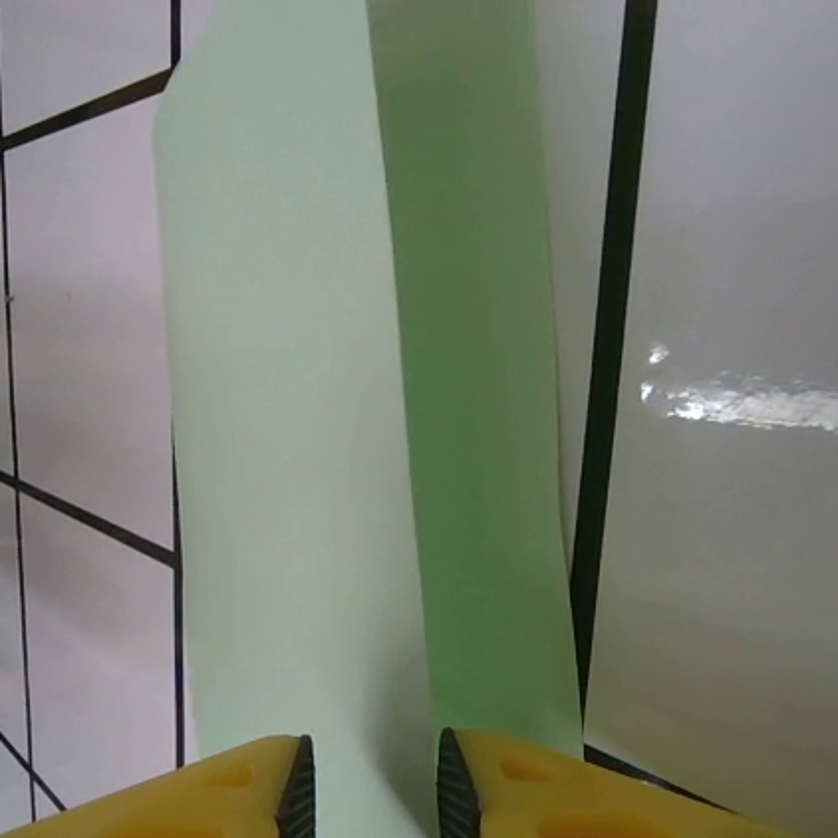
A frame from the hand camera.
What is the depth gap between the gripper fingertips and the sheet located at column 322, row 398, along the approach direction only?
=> Close to 2.0 inches.
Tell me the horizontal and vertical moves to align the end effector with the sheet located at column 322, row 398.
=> Shift it 0.3 inches left and 1.1 inches up.
